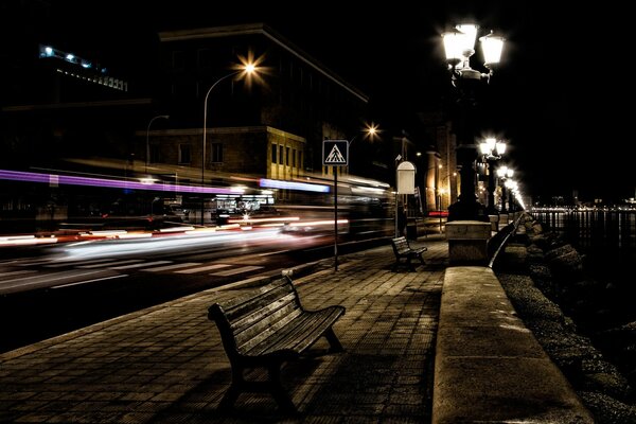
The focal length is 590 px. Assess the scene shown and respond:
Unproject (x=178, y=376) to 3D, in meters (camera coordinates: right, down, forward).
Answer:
(-1.36, 1.60, 5.70)

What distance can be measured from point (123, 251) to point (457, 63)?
16.0m

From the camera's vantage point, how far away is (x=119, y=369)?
6.05 m

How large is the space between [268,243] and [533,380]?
2444 centimetres

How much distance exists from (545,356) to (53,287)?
36.6 feet

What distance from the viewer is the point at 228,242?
28906 mm

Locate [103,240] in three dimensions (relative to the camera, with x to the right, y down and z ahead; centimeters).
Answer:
(-954, 125, 2603)

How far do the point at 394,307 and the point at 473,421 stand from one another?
5.77 meters

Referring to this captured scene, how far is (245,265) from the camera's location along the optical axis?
17.7 m

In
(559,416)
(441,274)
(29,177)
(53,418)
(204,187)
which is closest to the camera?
(559,416)

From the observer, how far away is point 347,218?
107 feet

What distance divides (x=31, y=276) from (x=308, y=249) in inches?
479

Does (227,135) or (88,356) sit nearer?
(88,356)

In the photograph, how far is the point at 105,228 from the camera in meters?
31.3

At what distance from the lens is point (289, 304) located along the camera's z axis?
239 inches

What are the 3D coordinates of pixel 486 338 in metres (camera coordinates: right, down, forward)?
(1.61, 1.22, 5.62)

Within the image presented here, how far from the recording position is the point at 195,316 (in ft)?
29.3

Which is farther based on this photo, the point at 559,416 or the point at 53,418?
the point at 53,418

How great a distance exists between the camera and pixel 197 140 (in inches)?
2400

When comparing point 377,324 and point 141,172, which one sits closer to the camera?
point 377,324

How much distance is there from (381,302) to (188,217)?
39.4 m

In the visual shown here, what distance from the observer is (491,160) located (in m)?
24.0

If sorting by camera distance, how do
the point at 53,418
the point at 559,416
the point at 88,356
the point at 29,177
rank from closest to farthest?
the point at 559,416 → the point at 53,418 → the point at 88,356 → the point at 29,177
